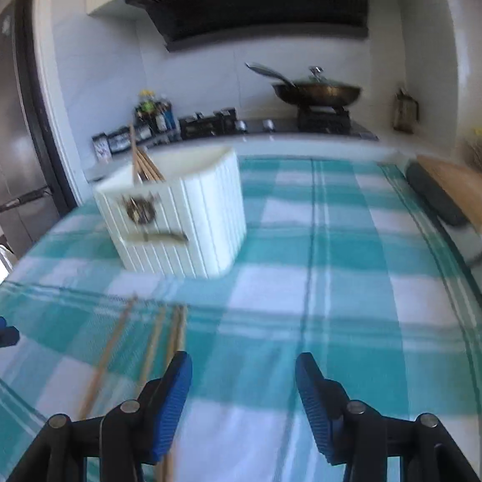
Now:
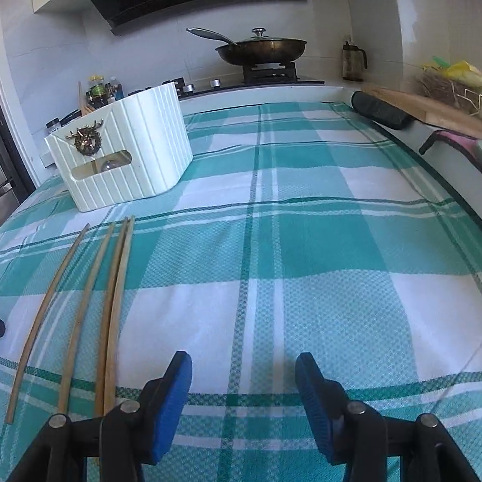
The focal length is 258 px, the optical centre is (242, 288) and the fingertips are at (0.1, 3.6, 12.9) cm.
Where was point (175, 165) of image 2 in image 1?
[230, 246]
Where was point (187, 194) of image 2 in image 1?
[241, 287]
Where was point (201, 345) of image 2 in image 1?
[250, 465]
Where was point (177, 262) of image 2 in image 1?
[231, 379]
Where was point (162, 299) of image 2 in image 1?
[217, 417]
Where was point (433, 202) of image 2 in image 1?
[467, 331]
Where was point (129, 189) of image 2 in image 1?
[181, 266]
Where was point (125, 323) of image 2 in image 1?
[183, 431]
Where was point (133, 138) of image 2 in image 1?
[192, 223]
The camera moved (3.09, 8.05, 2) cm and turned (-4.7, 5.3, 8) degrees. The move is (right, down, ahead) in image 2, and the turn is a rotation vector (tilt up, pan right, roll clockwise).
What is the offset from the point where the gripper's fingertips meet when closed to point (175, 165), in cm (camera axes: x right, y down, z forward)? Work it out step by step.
Same point in image 1: (230, 246)
Lens distortion: too large to triangulate
Depth ≈ 28.1 cm
Right of the camera ≈ -8.1 cm
Down from the camera ≈ -15.0 cm
From the fingertips = (right, down, depth) - fingertips = (-8.1, -15.0, 28.1) - (0.1, 3.6, 12.9) = (-8.2, -18.6, 15.2) cm
If I closed now, would that point be between the fingertips? no
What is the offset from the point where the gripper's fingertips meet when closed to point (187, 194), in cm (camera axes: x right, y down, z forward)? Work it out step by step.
Same point in image 1: (241, 287)
Lens distortion: too large to triangulate
Depth ≈ 26.4 cm
Right of the camera ≈ -6.0 cm
Down from the camera ≈ -10.3 cm
From the fingertips = (right, down, depth) - fingertips = (-6.0, -10.3, 26.4) - (0.1, 3.6, 12.9) = (-6.1, -13.9, 13.5) cm
If I closed now, would that point be between the fingertips? no
